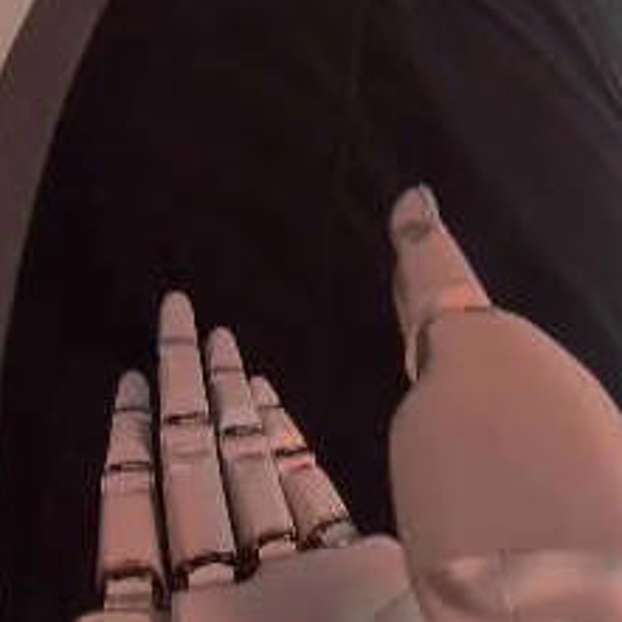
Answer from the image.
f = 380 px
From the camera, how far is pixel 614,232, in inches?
38.9 inches
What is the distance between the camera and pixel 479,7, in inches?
34.5 inches
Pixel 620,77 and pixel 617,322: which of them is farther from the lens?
Pixel 620,77
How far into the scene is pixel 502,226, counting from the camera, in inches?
31.9 inches
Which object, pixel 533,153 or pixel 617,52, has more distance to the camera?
Pixel 617,52
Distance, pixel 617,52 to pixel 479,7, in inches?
37.2 inches
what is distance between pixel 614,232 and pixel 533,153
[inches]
17.4 inches
